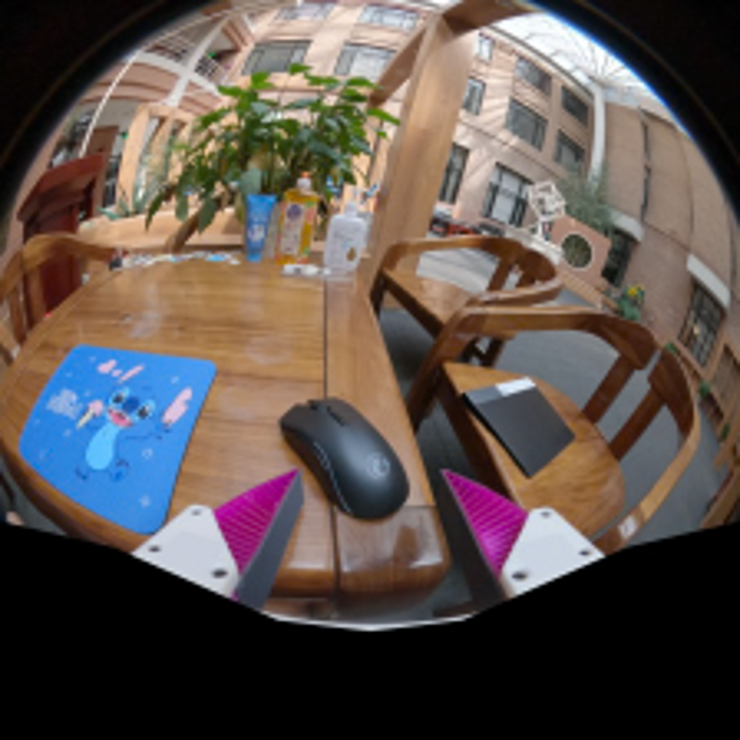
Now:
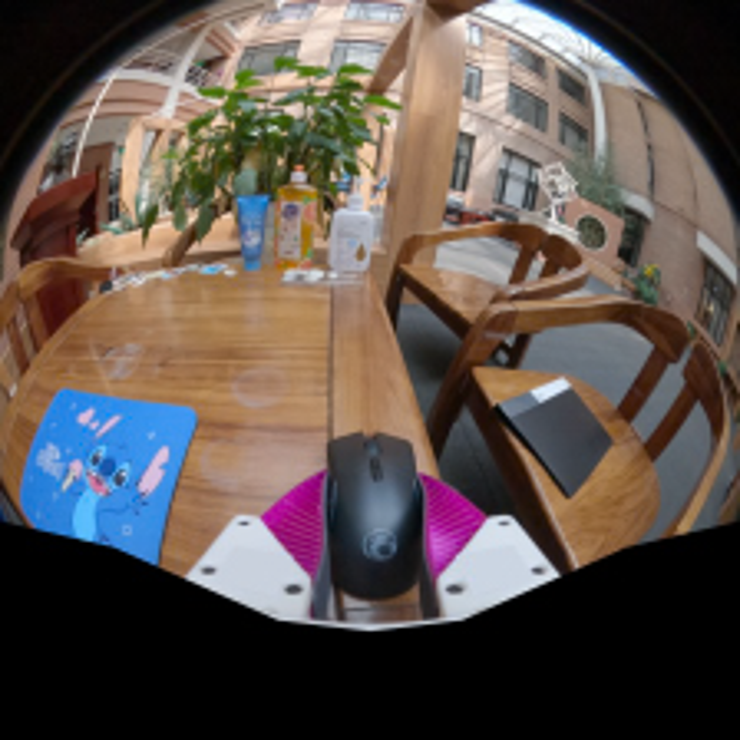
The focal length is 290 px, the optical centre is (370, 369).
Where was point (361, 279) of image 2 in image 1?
[351, 276]
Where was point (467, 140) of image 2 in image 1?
[461, 153]
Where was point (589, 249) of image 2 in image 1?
[572, 267]
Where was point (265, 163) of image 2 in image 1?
[268, 164]
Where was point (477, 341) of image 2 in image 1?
[448, 339]
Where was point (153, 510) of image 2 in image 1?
[176, 435]
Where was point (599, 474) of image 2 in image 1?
[560, 462]
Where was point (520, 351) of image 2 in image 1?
[493, 356]
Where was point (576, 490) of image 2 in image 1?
[536, 472]
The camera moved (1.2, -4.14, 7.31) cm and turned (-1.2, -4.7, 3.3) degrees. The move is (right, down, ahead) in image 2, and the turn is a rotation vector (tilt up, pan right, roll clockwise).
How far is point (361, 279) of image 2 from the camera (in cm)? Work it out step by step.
In image 1: (351, 276)
Lens distortion: small
Corrected for the turn = (351, 276) rotated by (1.2, 4.7, -3.3) degrees = (369, 270)
Parallax in y = 270 - 279 = -9 px, too small to triangulate
Depth ≈ 53.3 cm
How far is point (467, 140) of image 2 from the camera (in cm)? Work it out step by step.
In image 1: (461, 153)
Lens distortion: too large to triangulate
Depth ≈ 484.6 cm
